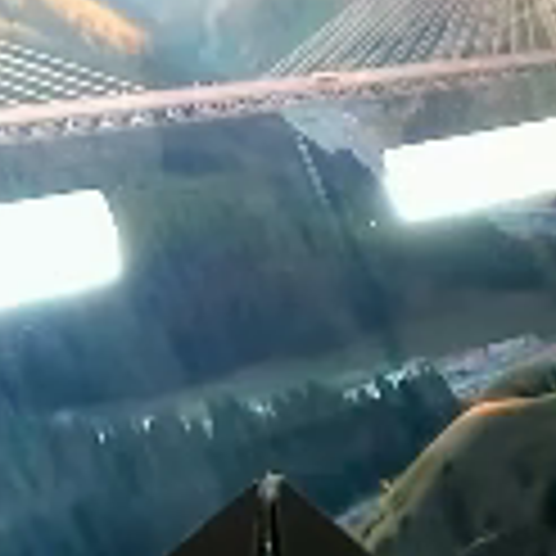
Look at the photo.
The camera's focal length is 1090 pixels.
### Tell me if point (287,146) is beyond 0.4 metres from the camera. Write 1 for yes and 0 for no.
1

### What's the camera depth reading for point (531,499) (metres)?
0.614 metres.

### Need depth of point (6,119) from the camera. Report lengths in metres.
0.532 metres.

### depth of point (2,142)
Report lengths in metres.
0.527 metres.

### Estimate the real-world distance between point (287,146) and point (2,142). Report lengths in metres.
0.165 metres.

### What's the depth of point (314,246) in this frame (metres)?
0.601 metres.

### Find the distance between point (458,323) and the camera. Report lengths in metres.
0.634 metres.

